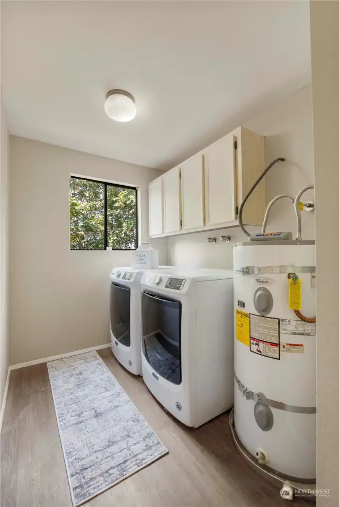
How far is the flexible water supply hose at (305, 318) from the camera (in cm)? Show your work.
Opposite edges: (294, 312), (316, 321)
Actual size ≈ 12.2 cm
Size in pixels = sqrt((316 - 294)^2 + (321 - 312)^2) = 24 px
Focal length ≈ 220 px
Depth = focal length * actual size / size in pixels = 220 * 12.2 / 24 = 111.8 cm
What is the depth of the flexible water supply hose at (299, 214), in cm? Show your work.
Opposite edges: (309, 184), (296, 239)
Actual size ≈ 34.8 cm
Size in pixels = sqrt((309 - 296)^2 + (239 - 184)^2) = 57 px
Depth = focal length * actual size / size in pixels = 220 * 34.8 / 57 = 134.3 cm
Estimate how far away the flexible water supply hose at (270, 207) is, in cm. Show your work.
Opposite edges: (294, 198), (261, 232)
Actual size ≈ 32.7 cm
Size in pixels = sqrt((294 - 261)^2 + (232 - 198)^2) = 47 px
Depth = focal length * actual size / size in pixels = 220 * 32.7 / 47 = 153.1 cm
